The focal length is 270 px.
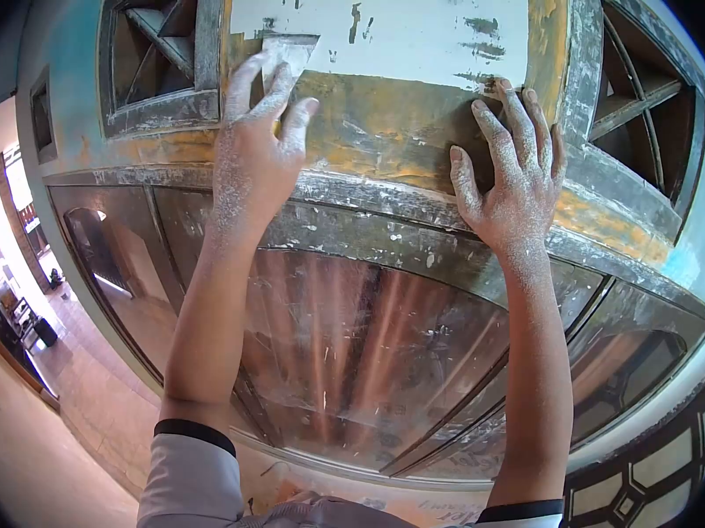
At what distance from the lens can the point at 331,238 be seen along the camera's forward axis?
34.5cm

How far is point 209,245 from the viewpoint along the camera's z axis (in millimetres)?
213

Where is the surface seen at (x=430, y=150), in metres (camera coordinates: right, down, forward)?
(0.076, -0.110, 0.239)

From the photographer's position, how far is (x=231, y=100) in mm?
177

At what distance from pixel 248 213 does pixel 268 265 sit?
1.700 feet

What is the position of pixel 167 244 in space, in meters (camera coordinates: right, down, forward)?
(-0.352, -0.039, 0.429)

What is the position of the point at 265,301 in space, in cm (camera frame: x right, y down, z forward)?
(-26.6, 11.3, 79.2)

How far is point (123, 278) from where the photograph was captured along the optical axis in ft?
9.102

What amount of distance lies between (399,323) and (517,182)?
0.537 meters

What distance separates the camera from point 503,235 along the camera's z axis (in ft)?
0.745

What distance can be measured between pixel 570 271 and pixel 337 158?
0.338m

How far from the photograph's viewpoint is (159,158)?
307mm

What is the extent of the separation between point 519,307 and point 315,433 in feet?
5.435

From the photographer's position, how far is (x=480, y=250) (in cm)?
30.5

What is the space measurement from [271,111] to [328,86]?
0.244 ft

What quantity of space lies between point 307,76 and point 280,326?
765 mm

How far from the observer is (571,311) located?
31.7cm

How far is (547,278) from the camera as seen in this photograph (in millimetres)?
223
